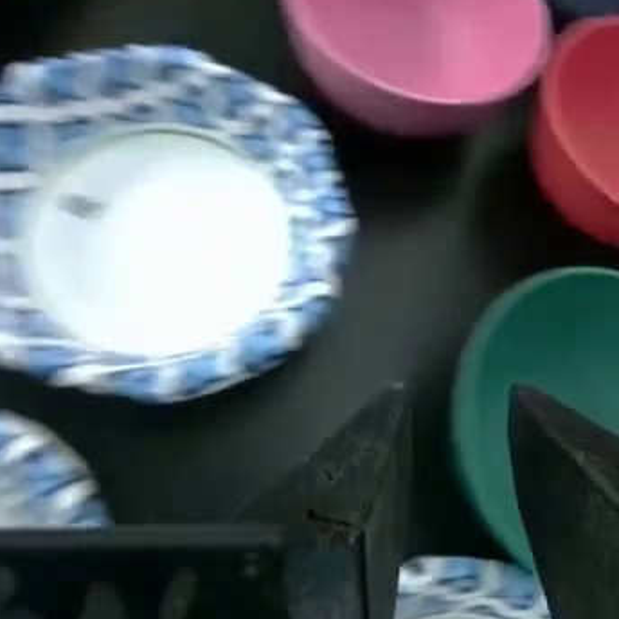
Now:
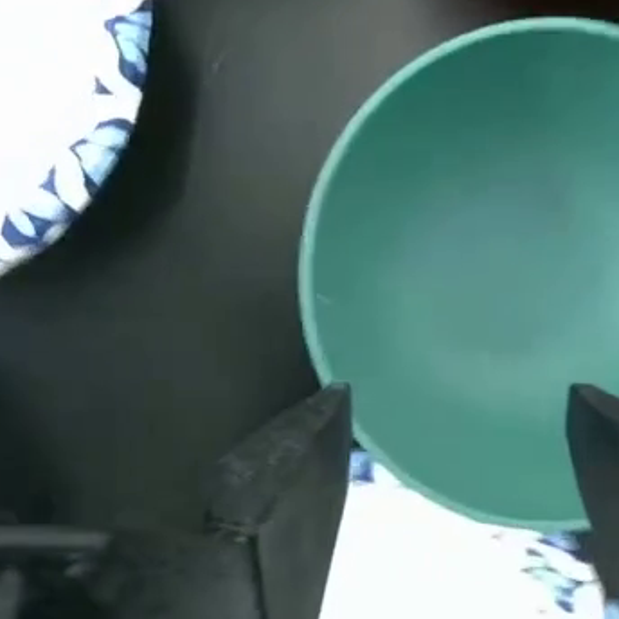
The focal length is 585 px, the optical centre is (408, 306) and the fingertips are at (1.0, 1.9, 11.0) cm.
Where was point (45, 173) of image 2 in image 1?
[263, 325]
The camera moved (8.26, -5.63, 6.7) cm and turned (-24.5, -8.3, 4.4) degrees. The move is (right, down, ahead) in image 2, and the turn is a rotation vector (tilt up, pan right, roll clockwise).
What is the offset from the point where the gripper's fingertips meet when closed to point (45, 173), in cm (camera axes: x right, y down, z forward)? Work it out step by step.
In image 1: (263, 325)
Lens distortion: small
With the camera's turn undone = (263, 325) rotated by (24.5, 8.3, -4.4) degrees = (336, 74)
Shift in x = 336 - 45 = 291 px
Pixels from centre = 336 - 408 = -72 px
Depth = (focal length * move right - pixels from centre * move ahead) / shift = (585 * 8.26 - (-72) * 6.7) / 291 = (4832.1 - (-482.4)) / 291 = 5314.5 / 291 = 18.3 cm
Right of the camera = (x - centre x) * depth / focal length = (45 - 408) * 18.3 / 585 = -11.4 cm
Down from the camera = (y - centre y) * depth / focal length = (173 - 306) * 18.3 / 585 = -4.2 cm
From the fingertips = (right, down, depth) - fingertips = (-11.4, -4.2, 18.3) - (1.0, 1.9, 11.0) = (-12.4, -6.1, 7.3) cm
If I closed now, would that point be between the fingertips? no
